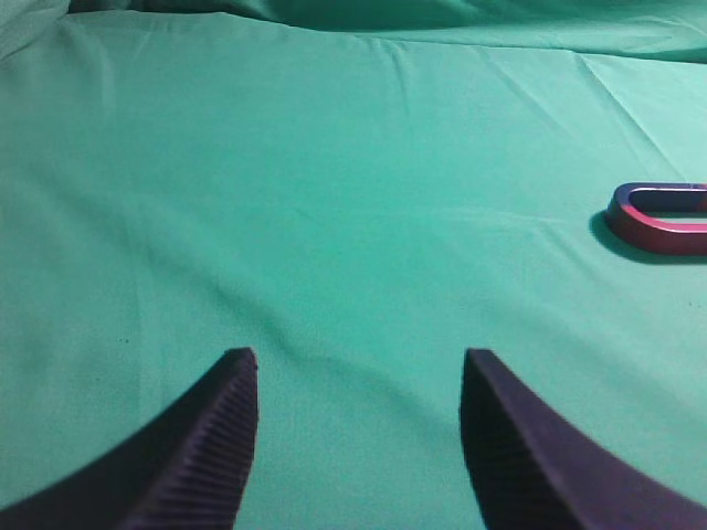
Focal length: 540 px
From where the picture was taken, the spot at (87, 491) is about 0.068 meters away.
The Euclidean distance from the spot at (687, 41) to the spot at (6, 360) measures 0.686 meters.
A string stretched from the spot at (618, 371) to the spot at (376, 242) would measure 0.142 meters.
